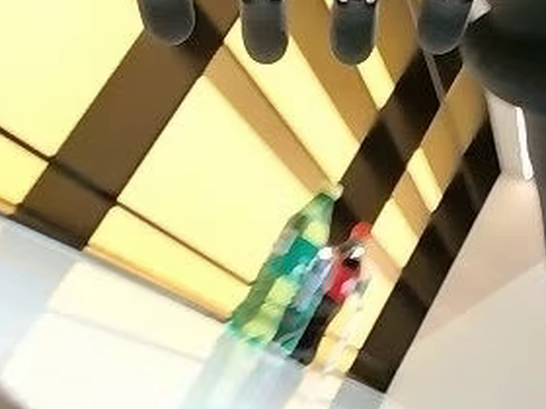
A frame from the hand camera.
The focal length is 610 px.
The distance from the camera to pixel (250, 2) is seventeen centimetres.
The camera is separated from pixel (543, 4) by six centimetres.
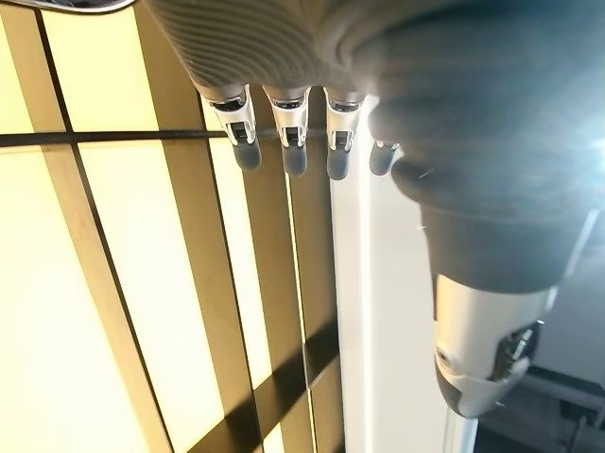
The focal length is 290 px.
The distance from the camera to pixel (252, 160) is fifteen centimetres.
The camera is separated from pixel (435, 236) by seven centimetres.
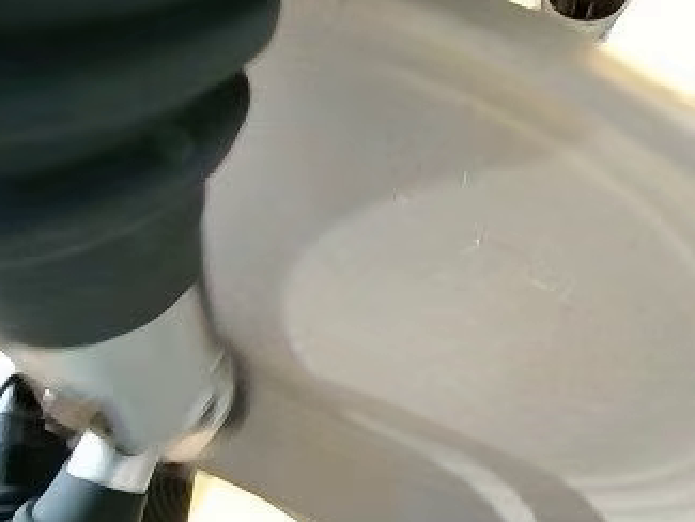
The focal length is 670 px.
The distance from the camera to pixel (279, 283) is fourteen centimetres.
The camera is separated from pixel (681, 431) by eleven centimetres.
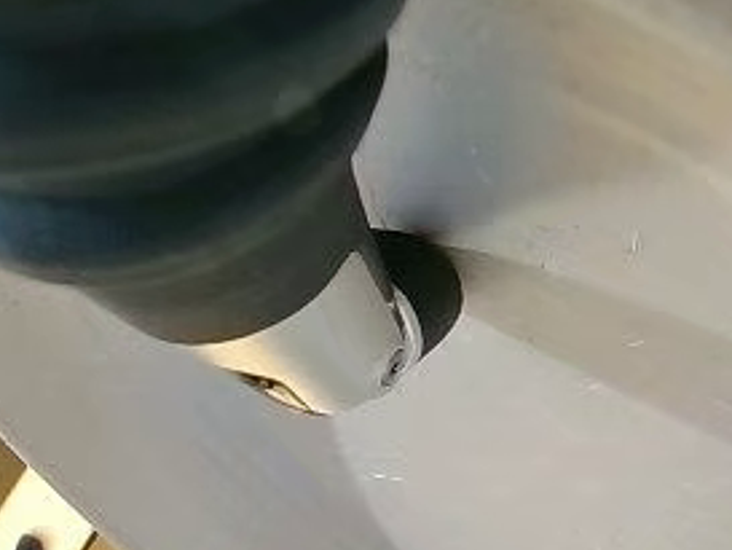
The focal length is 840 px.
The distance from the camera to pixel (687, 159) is eight centimetres.
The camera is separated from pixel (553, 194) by ten centimetres.
